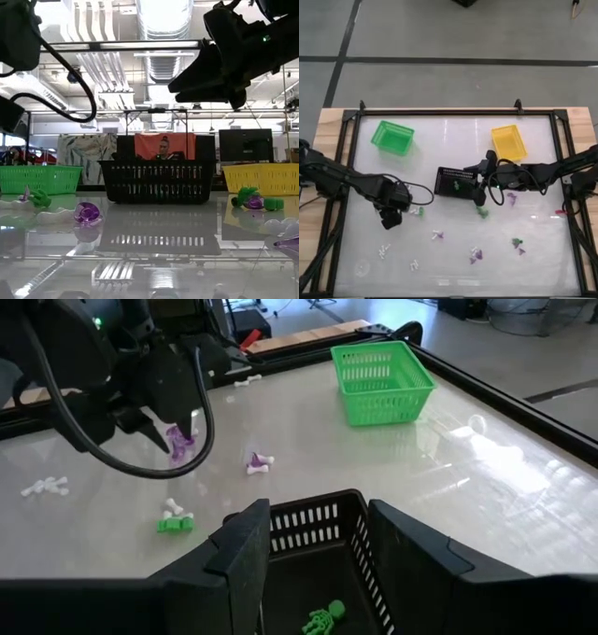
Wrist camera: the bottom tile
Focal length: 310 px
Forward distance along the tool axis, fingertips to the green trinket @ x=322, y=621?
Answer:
65 mm
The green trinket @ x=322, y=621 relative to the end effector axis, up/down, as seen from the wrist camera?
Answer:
down 123 mm
